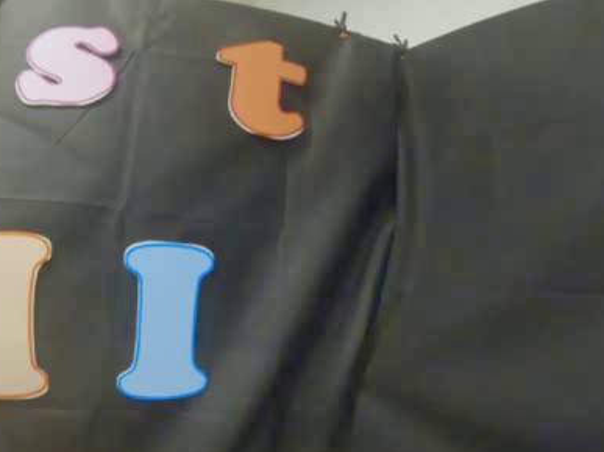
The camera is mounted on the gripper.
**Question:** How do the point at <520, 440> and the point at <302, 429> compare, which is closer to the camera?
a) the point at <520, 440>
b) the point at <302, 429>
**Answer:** a

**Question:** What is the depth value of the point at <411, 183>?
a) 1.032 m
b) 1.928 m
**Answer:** a

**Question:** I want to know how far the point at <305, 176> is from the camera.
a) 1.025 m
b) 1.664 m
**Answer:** a

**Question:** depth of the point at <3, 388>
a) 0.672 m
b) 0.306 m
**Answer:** a

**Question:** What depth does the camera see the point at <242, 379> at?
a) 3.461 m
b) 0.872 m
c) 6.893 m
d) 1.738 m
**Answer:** b

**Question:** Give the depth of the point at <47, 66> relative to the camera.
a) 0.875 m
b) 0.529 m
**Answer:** a

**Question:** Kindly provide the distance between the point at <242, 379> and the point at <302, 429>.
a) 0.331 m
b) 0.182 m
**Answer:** b

